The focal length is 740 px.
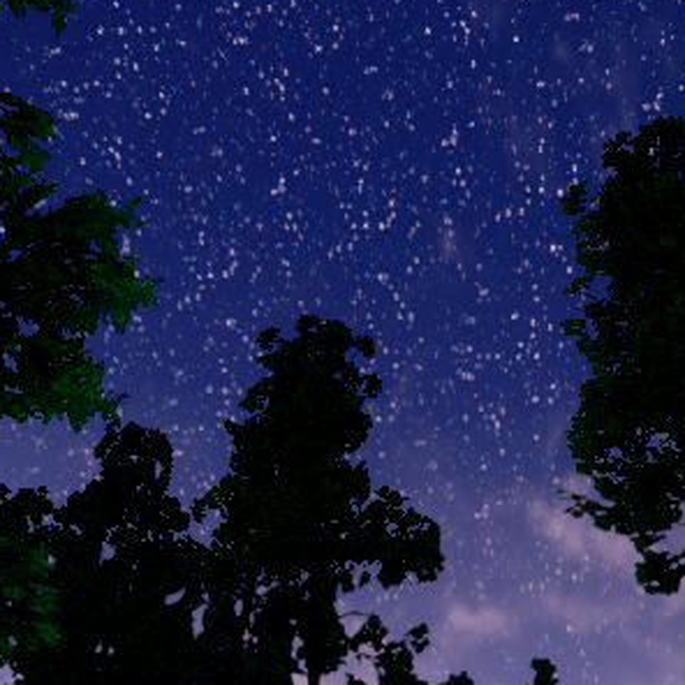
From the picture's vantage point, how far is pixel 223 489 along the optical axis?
39.6 metres

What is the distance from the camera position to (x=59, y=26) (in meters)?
6.89

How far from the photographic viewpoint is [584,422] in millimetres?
21551

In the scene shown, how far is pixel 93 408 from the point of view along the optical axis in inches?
108

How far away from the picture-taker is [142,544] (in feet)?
139

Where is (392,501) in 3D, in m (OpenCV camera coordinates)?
(2.19, 8.07, 36.47)

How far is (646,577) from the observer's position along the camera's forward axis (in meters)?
18.9

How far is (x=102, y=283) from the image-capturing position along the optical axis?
244 cm

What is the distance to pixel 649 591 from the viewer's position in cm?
1867

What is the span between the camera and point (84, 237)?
238cm
